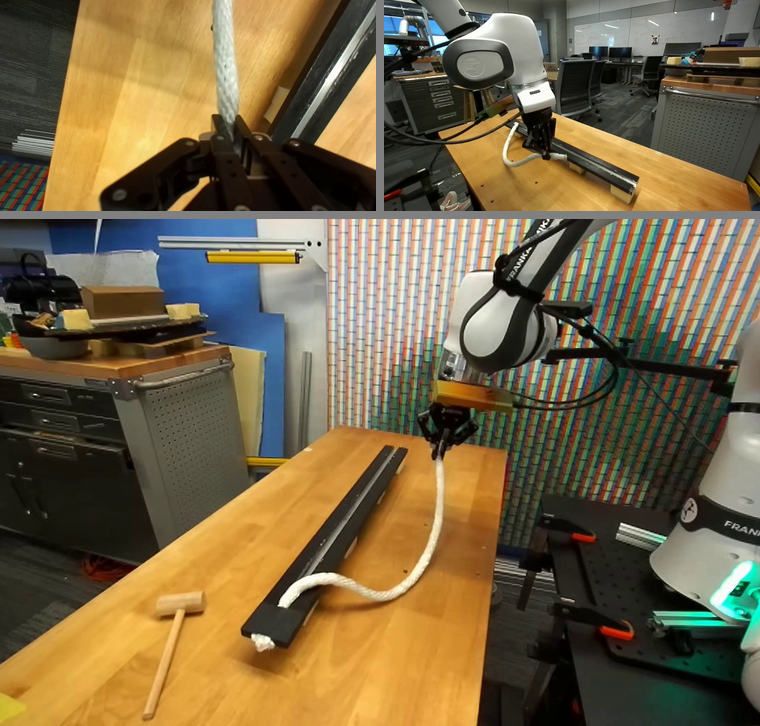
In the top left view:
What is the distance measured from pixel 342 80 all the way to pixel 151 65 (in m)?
0.230

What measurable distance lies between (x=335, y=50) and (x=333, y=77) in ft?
0.107

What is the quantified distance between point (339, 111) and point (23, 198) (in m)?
1.048

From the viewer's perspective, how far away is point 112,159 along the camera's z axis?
1.080 ft

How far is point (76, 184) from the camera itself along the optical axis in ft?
1.118

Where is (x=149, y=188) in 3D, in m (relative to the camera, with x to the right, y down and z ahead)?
(-0.016, 0.033, 0.088)

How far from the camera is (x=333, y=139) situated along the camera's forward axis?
1.211ft

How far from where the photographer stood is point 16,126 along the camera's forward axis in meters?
1.065

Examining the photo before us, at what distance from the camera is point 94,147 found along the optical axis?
1.036 feet

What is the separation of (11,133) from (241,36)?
1.268 metres

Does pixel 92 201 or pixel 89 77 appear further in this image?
pixel 92 201

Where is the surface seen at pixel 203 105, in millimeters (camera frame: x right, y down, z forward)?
(20, -2, 309)

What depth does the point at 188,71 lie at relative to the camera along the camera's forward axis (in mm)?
285

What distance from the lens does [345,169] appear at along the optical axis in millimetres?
98

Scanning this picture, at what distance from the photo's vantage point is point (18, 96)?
1.001 metres

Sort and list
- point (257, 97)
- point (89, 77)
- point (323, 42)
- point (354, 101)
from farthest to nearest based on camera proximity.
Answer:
1. point (354, 101)
2. point (257, 97)
3. point (89, 77)
4. point (323, 42)

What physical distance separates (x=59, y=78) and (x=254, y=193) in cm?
111.0

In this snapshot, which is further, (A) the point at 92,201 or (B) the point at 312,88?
(A) the point at 92,201

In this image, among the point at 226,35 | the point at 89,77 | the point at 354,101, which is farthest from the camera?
the point at 354,101

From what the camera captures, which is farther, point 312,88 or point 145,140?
point 145,140

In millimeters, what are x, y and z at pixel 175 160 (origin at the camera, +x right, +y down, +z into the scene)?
(-6, 26, 105)

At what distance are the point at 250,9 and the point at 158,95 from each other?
0.518ft

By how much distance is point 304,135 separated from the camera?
28.2cm
